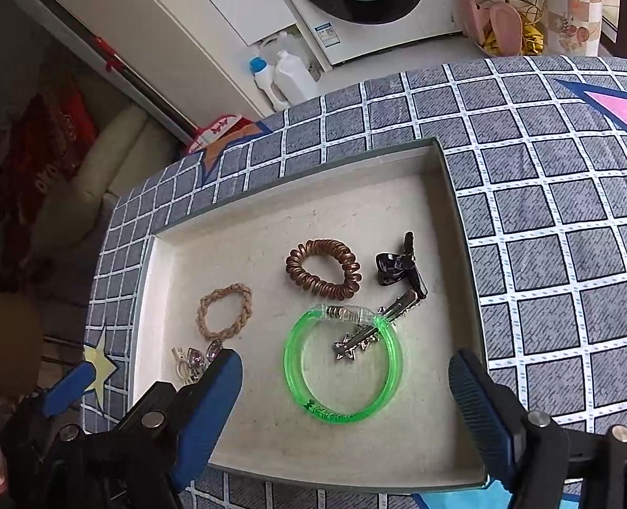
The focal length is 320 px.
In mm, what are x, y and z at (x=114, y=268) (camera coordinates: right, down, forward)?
(-288, 16, 402)

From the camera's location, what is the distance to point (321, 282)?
0.704 ft

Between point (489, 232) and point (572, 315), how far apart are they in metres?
0.076

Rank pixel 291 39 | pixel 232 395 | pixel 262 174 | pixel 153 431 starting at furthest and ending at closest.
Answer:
1. pixel 291 39
2. pixel 262 174
3. pixel 232 395
4. pixel 153 431

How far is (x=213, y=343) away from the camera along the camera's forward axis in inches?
9.82

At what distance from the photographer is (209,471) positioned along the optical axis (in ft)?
0.706

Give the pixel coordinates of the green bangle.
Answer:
[343, 365]

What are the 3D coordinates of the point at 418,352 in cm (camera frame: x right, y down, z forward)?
(6.1, 5.8, 17.7)

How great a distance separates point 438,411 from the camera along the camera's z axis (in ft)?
0.518

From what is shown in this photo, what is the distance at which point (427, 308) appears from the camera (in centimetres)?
18.4

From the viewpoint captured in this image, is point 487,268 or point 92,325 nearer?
point 487,268

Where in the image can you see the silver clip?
(371, 334)

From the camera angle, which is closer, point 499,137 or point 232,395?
point 232,395

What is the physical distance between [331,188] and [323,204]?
15 mm

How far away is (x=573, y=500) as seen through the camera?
0.313 ft

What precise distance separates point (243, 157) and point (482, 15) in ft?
3.384

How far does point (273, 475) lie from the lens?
0.160 meters

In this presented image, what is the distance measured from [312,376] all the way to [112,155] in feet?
3.695

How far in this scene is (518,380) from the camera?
145 mm
